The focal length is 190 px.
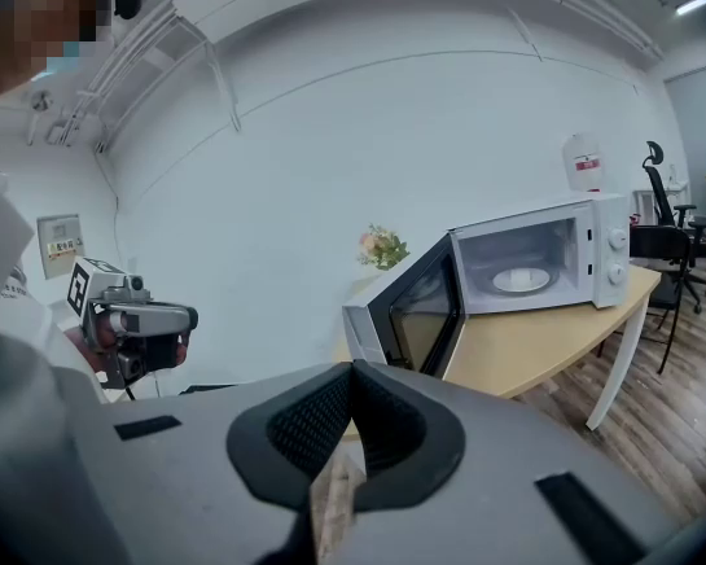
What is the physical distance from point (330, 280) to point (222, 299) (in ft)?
2.876

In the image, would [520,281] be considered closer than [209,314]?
Yes

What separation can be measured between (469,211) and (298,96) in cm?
137.1

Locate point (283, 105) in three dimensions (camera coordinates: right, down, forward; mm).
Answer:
(-477, -1177, 971)

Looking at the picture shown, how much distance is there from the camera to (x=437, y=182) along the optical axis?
41.33 inches

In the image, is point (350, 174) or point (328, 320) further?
point (328, 320)

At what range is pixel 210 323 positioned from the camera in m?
1.397

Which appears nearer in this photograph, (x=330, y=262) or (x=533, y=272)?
(x=533, y=272)

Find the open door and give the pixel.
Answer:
(411,310)

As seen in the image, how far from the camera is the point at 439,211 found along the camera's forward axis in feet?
3.584

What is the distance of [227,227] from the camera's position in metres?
1.203

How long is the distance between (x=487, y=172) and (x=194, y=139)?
2190mm

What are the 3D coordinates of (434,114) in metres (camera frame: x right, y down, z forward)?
(0.525, -1.060, 0.934)

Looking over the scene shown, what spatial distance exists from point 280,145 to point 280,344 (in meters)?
1.379

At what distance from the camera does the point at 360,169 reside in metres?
1.059

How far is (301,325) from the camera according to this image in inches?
52.43

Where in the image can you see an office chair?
(663, 245)

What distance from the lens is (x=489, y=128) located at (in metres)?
0.919

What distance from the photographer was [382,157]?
103.3cm
